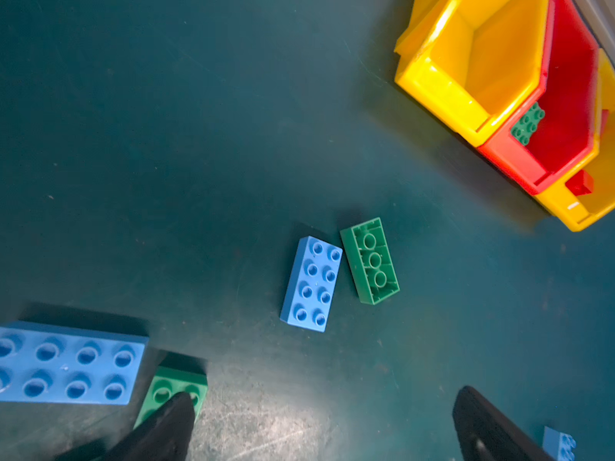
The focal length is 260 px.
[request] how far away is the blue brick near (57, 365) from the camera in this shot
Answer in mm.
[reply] 135 mm.
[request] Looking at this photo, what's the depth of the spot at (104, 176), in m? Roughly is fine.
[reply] 0.17 m.
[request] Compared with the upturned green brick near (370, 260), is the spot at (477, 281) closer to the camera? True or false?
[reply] False.
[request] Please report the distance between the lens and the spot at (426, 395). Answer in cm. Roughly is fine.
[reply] 25 cm.
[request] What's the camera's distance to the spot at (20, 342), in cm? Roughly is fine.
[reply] 13 cm.
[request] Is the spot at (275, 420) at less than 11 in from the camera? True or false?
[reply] True.
